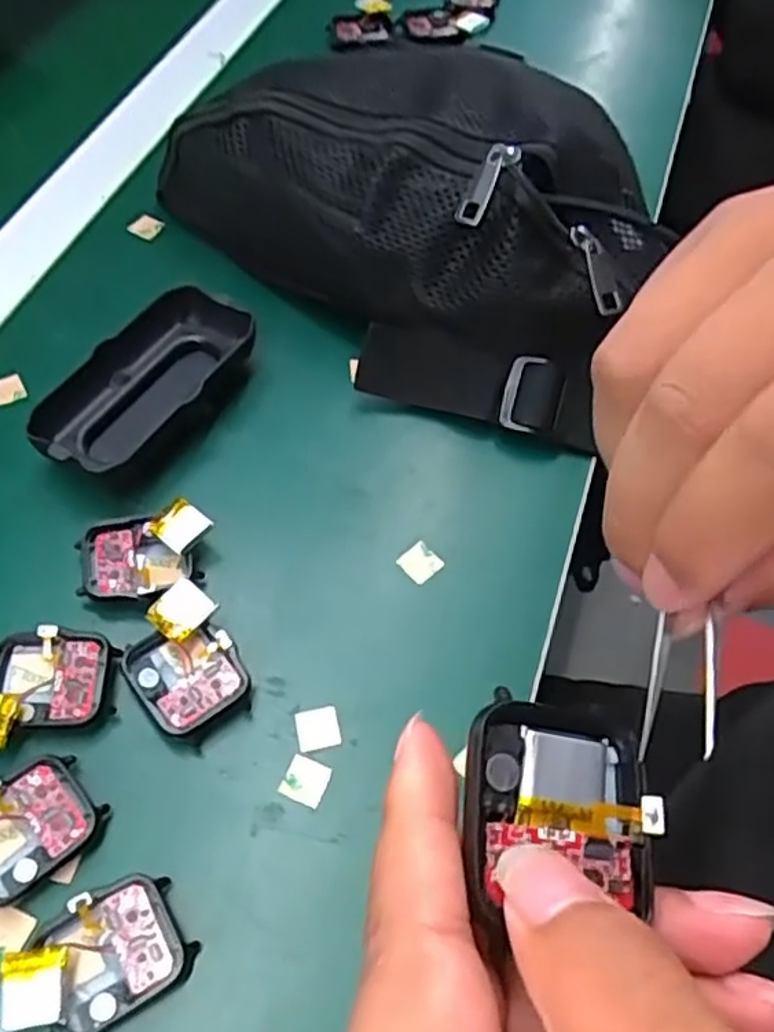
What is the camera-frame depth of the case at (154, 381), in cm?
36.4
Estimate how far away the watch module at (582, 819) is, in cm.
15.3
